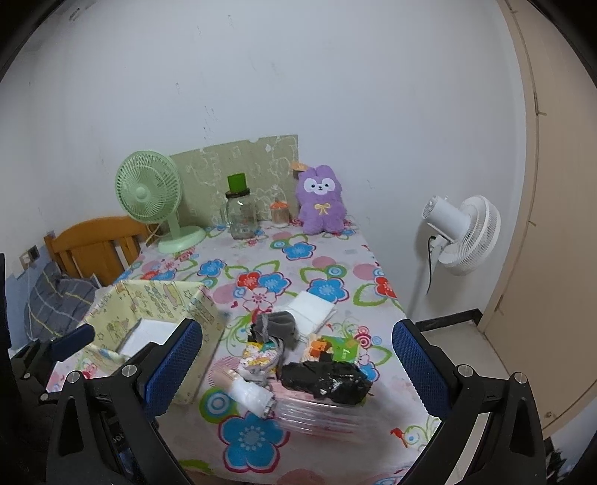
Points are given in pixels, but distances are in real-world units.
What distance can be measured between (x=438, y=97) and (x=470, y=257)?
0.569m

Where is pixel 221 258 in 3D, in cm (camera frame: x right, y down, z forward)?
(-19.6, 0.7, 57.8)

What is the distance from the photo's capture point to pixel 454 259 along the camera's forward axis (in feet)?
1.971

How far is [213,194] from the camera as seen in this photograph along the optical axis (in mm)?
741

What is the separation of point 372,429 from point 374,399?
0.142 feet

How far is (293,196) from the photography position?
752mm

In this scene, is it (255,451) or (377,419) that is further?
(377,419)

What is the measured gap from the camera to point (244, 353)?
0.284 m

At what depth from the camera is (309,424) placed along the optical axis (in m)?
0.212

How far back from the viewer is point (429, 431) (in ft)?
0.567

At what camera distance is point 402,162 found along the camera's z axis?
2.262 feet

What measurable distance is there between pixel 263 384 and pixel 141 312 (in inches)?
11.11

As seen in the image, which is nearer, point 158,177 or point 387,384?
point 387,384

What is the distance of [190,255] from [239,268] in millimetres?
196

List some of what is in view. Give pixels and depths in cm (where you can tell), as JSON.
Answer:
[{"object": "pale yellow fabric box", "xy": [156, 298], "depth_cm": 33.6}, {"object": "grey sock", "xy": [277, 324], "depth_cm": 28.6}, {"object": "clear plastic packet", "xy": [313, 410]}, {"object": "folded white cloth", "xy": [311, 308], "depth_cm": 35.7}, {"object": "black crumpled bag", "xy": [325, 381], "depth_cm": 22.4}, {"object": "patterned pouch", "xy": [257, 356], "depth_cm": 27.8}]

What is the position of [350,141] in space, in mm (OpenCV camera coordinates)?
(175, -368, 662)

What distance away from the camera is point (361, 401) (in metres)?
0.230

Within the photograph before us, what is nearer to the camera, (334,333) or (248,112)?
(334,333)
